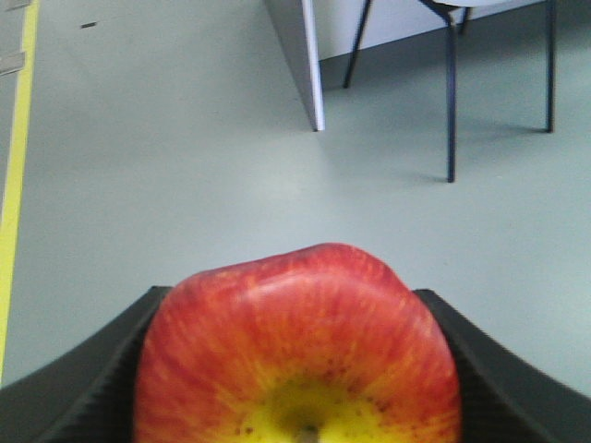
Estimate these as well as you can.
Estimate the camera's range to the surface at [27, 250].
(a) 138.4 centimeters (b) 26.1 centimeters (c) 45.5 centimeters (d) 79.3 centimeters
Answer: a
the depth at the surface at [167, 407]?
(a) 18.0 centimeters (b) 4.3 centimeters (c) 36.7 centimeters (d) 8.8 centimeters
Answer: d
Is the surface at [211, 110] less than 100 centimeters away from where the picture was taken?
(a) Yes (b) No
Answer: b
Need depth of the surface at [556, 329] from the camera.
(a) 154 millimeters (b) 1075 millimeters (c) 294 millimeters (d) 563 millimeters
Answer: b
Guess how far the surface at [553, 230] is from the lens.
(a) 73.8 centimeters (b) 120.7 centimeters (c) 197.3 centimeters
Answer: b
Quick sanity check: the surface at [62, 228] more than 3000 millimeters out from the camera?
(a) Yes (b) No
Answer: b
